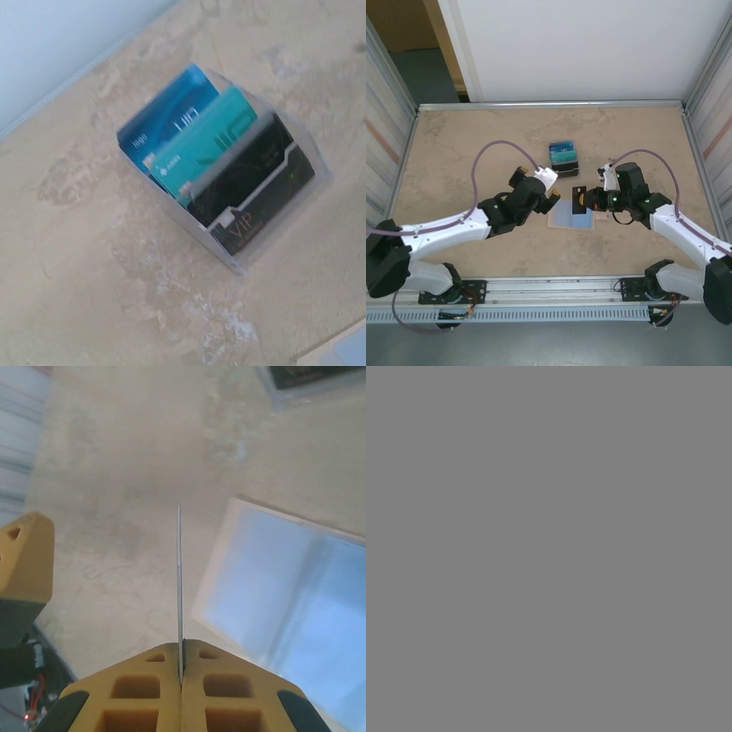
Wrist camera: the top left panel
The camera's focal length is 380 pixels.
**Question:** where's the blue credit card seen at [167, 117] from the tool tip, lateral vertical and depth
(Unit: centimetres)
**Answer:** 1.0 cm left / 2.0 cm up / 22.6 cm forward

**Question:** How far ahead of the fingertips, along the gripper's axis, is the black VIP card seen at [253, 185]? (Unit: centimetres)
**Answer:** about 18.1 cm

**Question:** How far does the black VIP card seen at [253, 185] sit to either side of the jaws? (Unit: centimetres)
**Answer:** 5.2 cm right

